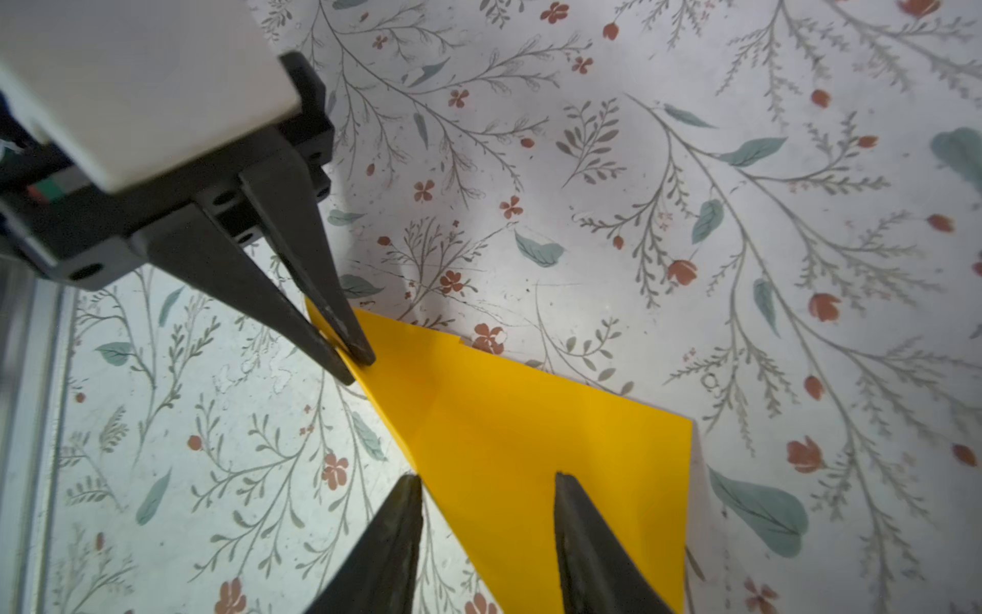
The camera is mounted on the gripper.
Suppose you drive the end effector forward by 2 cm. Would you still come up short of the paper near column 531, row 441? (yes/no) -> Yes.
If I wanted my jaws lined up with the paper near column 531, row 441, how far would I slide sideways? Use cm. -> 1.9 to the right
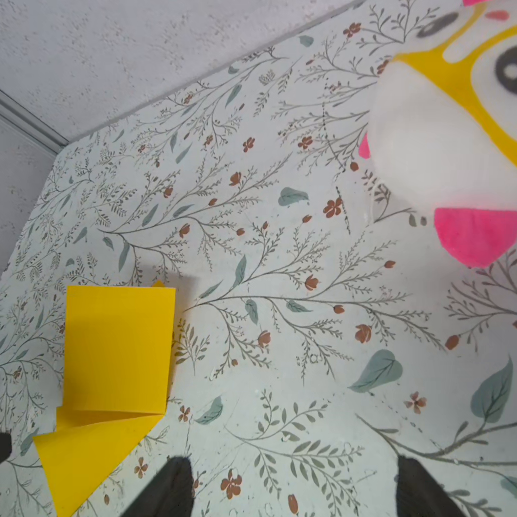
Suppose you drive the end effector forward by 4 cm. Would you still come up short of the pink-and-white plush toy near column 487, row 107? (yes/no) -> Yes.
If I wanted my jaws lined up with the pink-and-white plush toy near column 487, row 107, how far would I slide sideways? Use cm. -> 8.3 to the right
